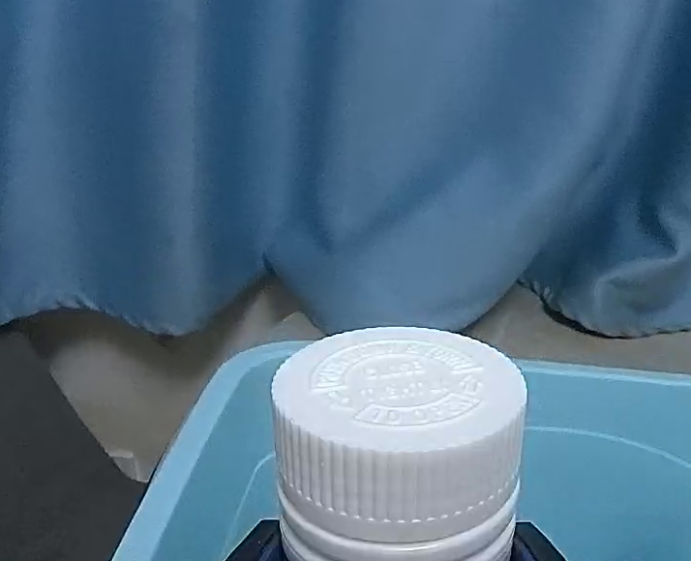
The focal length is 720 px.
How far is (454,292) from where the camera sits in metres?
0.71

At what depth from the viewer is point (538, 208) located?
67.5 cm

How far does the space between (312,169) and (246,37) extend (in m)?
0.16

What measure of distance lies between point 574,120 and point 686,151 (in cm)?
15.0

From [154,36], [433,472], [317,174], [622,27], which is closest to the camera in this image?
[433,472]

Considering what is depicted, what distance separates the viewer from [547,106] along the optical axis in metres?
0.66

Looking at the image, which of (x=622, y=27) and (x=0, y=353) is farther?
(x=0, y=353)

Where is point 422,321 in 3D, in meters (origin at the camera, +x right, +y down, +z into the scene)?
(0.075, 0.040, 0.711)

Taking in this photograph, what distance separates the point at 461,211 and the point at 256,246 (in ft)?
0.85

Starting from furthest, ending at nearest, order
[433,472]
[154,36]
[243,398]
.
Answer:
[154,36]
[243,398]
[433,472]

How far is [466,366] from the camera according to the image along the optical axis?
124 mm

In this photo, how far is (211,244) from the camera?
2.656 ft

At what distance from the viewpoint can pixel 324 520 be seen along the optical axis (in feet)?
0.36

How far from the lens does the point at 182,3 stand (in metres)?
0.69

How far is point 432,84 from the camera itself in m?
0.71

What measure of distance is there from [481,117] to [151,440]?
0.67 metres

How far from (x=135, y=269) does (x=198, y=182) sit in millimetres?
131

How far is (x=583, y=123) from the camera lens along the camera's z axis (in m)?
0.65

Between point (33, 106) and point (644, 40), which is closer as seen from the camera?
point (644, 40)

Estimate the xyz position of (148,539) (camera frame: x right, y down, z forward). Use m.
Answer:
(-0.068, 0.085, 0.229)

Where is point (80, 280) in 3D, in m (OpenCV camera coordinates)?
(-0.320, -0.005, 0.842)

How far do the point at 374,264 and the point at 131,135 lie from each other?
0.980 ft

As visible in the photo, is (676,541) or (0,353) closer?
(676,541)
